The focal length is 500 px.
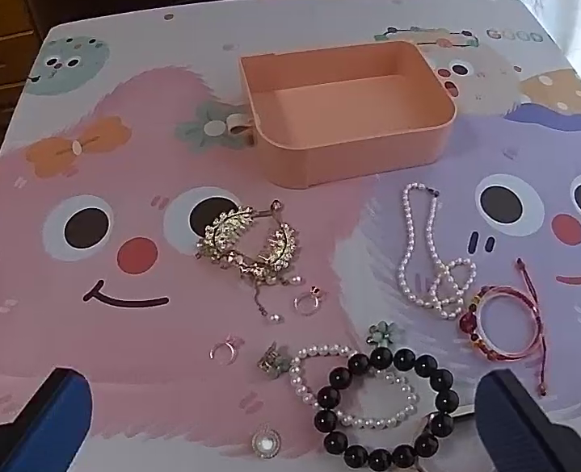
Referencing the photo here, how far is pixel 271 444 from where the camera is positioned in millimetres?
306

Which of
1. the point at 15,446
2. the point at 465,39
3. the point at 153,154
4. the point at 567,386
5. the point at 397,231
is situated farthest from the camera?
the point at 465,39

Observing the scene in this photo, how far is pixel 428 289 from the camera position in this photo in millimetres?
366

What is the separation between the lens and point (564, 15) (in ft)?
1.694

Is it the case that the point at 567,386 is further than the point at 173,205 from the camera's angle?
No

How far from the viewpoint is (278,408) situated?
320 mm

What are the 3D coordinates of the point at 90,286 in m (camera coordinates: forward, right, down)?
(0.371, -0.158, 0.040)

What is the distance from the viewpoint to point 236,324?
353 mm

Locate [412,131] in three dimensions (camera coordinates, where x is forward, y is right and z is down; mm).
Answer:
(392, 100, -85)

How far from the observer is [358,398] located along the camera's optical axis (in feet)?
1.058

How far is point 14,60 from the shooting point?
1.112 meters

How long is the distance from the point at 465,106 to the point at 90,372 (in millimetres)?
425

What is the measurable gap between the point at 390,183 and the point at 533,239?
13.5cm

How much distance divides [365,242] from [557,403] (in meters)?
0.197

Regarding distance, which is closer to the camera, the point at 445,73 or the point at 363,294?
the point at 363,294

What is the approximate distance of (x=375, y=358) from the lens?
0.322m

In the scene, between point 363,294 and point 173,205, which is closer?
point 363,294

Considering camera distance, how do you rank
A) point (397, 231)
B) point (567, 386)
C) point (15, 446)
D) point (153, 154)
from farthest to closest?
1. point (153, 154)
2. point (397, 231)
3. point (567, 386)
4. point (15, 446)

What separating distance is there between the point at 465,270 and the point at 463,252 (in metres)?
0.017

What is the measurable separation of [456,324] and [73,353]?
0.936 ft

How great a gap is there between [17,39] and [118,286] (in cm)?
104.2

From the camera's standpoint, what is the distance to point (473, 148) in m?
0.445

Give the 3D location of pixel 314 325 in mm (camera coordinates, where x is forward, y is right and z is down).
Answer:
(352, 17, 64)
